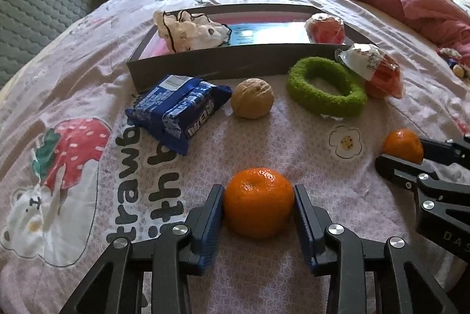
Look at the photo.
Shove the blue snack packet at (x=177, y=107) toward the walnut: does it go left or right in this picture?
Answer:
Right.
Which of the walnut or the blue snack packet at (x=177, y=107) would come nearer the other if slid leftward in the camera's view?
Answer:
The walnut.
